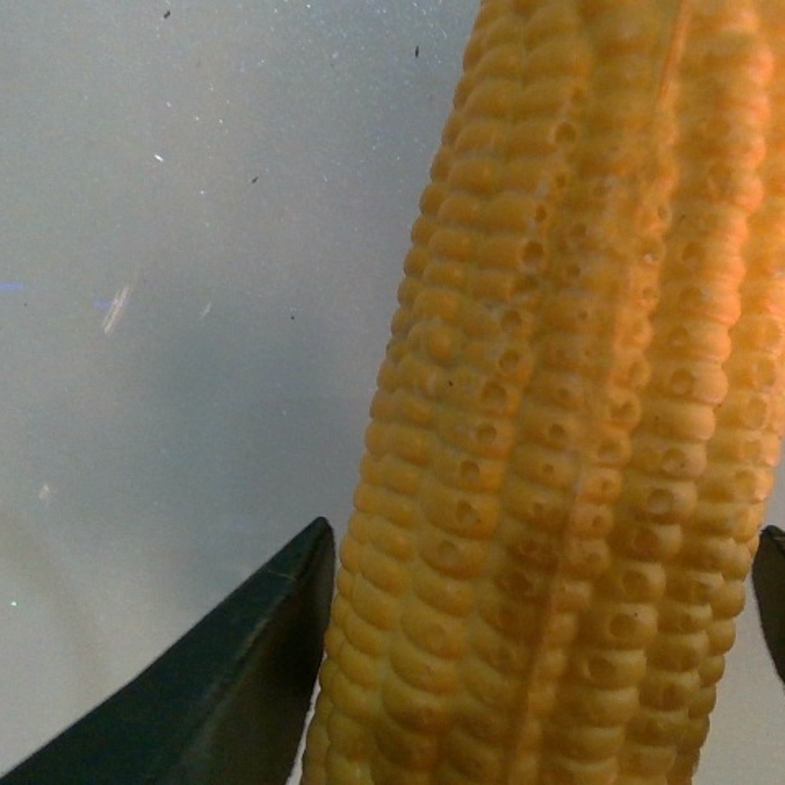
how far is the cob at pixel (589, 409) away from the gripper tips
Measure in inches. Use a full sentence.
The Euclidean distance from the gripper fingertips to the cob at pixel (589, 409) is 1.6 inches.
